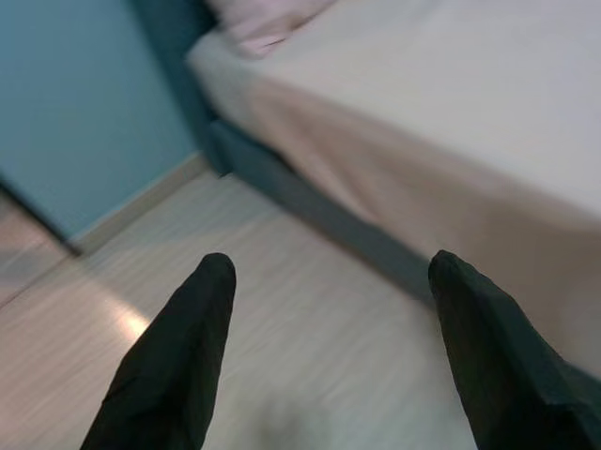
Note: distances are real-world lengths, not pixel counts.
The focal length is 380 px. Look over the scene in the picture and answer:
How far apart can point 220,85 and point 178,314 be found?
0.828 metres

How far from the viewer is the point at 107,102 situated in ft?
2.906

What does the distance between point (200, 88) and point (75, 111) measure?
0.281 meters

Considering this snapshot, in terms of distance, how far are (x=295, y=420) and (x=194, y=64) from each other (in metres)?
0.790

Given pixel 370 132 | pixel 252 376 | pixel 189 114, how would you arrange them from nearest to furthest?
pixel 370 132, pixel 252 376, pixel 189 114

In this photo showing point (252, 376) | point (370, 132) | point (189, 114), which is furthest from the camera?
point (189, 114)

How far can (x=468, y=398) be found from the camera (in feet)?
0.257

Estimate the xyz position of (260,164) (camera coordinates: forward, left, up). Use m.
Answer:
(0.921, 0.098, 0.143)

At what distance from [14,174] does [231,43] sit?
0.555 meters

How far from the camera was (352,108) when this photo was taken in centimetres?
57.6

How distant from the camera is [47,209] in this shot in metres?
0.908

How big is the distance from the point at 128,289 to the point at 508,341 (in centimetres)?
102.1

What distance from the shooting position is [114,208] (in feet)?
3.389

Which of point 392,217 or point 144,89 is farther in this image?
point 144,89

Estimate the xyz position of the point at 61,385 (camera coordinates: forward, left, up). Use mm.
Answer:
(832, 525, -355)

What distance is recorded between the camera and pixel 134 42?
0.865 m

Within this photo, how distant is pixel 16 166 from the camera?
83.0 centimetres

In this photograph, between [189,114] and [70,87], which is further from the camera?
[189,114]

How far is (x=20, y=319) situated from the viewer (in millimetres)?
963

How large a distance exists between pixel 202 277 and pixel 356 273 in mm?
815

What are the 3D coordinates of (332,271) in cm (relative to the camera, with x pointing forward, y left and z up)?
(89.5, -7.3, -11.1)

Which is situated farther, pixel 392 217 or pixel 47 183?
pixel 47 183

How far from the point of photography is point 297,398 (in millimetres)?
762
